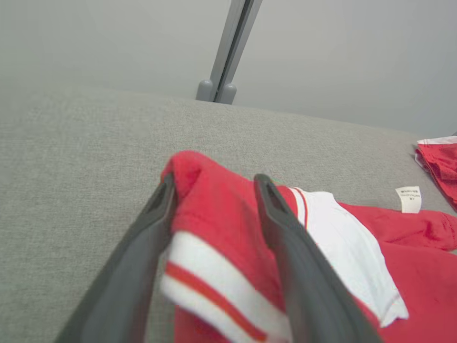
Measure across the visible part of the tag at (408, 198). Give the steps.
True size ≈ 3.0 cm
Endpoints: (407, 186), (411, 213)
Apparent size = √((411 - 407)² + (213 - 186)²) = 27 px
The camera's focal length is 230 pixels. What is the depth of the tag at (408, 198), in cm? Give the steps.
Distance = focal length · true size / apparent size = 230 · 3.0 / 27 = 25.6 cm
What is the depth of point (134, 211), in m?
0.21
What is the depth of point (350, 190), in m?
0.30
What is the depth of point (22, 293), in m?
0.15
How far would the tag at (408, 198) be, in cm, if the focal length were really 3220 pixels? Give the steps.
Distance = focal length · true size / apparent size = 3220 · 3.0 / 27 = 357.8 cm
